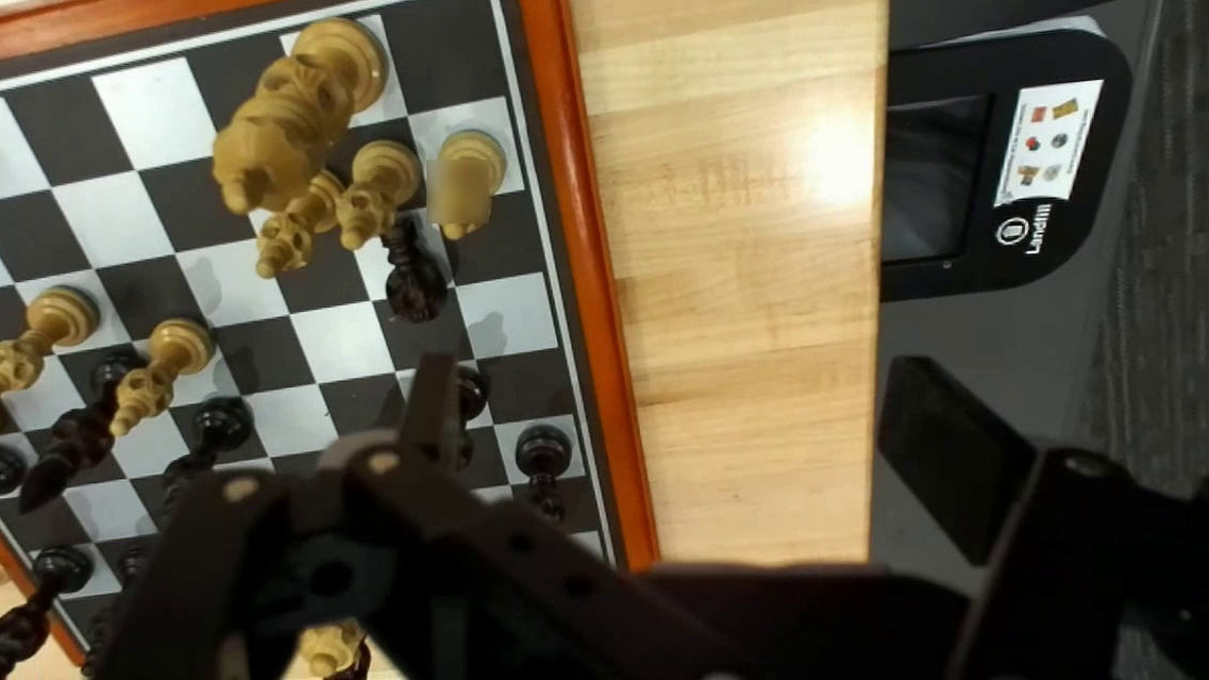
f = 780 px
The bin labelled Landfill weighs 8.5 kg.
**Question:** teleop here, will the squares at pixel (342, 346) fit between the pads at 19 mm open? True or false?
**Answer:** False.

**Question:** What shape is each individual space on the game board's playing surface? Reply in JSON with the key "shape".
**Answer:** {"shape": "square"}

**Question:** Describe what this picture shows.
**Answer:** A dark gripper is held above a wooden-framed board with light and dark carved game pieces, beside a light wood surface and a dark bin labelled Landfill.

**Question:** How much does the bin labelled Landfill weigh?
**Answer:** 8.5 kg

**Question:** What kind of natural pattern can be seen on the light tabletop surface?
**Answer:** It has a wood grain pattern.

